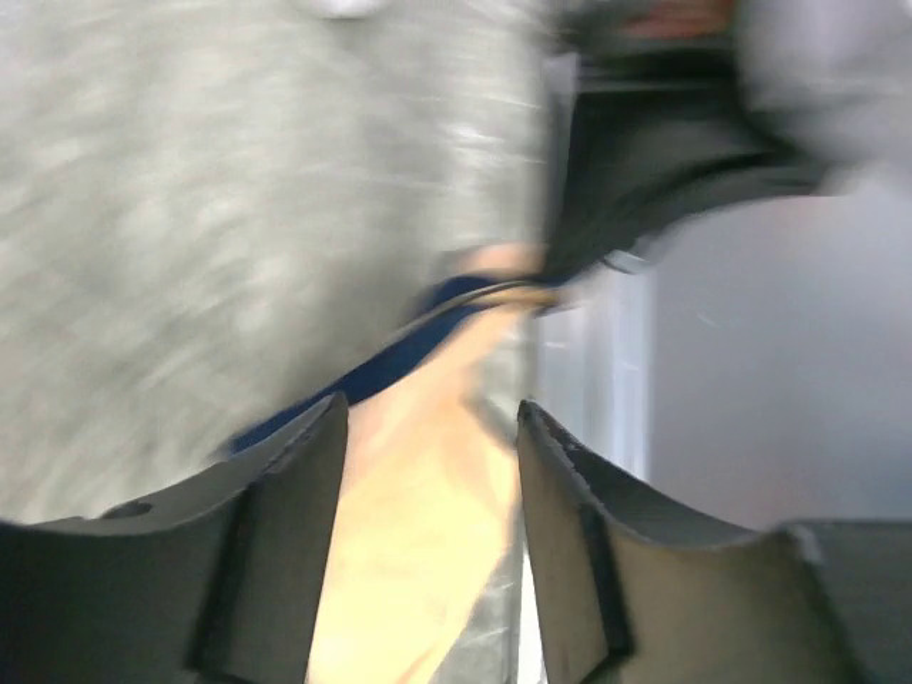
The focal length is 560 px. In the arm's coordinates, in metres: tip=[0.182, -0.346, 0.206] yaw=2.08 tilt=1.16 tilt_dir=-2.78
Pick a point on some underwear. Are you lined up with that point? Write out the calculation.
Underwear: pixel (415, 542)
Going straight down, the gripper lands at: (339, 452)
Offset right in the image ~ 0.049 m
Offset up in the image ~ -0.050 m
Image right, in the arm's axes = (cos(yaw), sin(yaw)) = (cos(2.08), sin(2.08)) = (-0.487, 0.873)
Image up, in the arm's axes = (-sin(yaw), cos(yaw)) = (-0.873, -0.487)
Move = offset right * image right + offset up * image up = 0.049 * (-0.487, 0.873) + (-0.050) * (-0.873, -0.487) = (0.020, 0.067) m
Goal = tip + move = (0.182, -0.346) + (0.020, 0.067) = (0.202, -0.279) m
Distance to move = sqrt(0.020**2 + 0.067**2) = 0.070 m
Lined up (within 0.02 m)? 0.070 >= 0.02, so no
